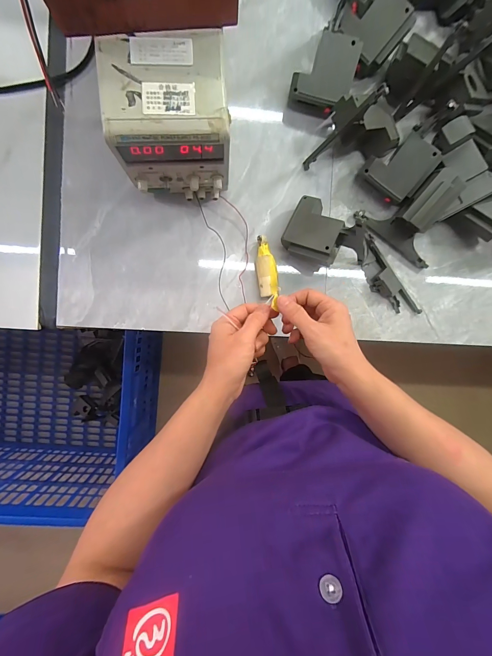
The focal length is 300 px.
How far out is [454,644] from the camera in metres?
0.133

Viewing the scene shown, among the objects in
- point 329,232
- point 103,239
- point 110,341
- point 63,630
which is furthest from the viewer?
point 110,341

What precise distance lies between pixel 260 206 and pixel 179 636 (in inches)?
18.18

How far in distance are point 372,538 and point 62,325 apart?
0.456 meters

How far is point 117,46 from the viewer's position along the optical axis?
0.292m

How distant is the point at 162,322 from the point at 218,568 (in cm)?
33.2

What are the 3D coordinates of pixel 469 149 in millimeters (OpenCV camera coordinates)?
(308, -246, 413)

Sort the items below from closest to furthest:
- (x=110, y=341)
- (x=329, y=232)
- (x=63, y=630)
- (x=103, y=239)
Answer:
(x=63, y=630)
(x=329, y=232)
(x=103, y=239)
(x=110, y=341)

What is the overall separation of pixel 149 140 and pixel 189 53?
9.2cm

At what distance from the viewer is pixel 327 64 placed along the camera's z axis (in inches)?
16.34

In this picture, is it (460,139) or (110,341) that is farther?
(110,341)

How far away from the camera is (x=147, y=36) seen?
292mm

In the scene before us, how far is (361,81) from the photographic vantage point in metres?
0.465

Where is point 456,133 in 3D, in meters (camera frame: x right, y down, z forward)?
(0.278, -0.256, 0.395)

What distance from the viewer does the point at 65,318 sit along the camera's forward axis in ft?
1.450

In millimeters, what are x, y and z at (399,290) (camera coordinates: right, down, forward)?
(239, -58, 466)

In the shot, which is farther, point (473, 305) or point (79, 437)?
point (79, 437)

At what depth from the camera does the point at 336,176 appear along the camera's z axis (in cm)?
46.4

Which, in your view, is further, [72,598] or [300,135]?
[300,135]

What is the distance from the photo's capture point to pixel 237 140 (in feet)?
1.490

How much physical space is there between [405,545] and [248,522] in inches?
3.60

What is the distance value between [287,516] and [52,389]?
131.8 cm

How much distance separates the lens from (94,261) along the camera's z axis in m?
0.443
